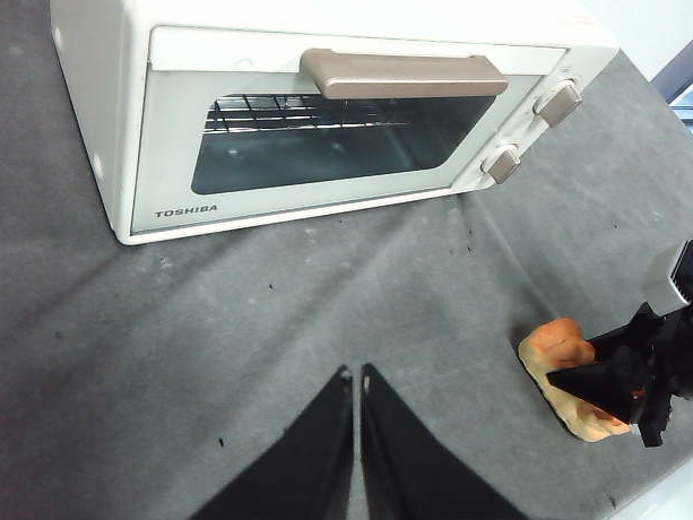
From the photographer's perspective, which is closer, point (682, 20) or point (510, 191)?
point (510, 191)

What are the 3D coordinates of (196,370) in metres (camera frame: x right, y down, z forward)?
(-0.100, 0.073, 0.345)

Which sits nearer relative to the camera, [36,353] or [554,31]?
[36,353]

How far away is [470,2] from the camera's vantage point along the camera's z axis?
0.325 metres

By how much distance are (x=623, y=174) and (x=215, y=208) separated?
607 mm

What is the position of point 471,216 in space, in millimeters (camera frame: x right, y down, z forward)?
(133, -46, 541)

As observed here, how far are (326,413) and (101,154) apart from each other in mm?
289

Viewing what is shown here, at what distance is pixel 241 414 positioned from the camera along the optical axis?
34.0 cm

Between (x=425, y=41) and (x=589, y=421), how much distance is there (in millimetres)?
314

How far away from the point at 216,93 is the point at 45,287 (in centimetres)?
18.0

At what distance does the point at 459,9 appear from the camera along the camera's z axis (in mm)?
314

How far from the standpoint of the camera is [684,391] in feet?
1.162

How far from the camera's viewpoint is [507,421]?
41.9 centimetres

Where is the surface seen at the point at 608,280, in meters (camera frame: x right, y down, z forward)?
(0.295, 0.024, 0.575)

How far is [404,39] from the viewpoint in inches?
11.07

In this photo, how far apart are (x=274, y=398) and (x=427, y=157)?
24.7 cm

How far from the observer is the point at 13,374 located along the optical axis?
30.3cm

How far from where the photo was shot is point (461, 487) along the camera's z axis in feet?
0.234

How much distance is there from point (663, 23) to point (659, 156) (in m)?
0.842

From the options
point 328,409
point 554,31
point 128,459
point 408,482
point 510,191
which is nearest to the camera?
point 408,482

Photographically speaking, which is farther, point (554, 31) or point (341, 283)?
point (341, 283)

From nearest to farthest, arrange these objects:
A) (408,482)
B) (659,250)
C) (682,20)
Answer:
1. (408,482)
2. (659,250)
3. (682,20)

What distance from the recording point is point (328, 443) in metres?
0.083
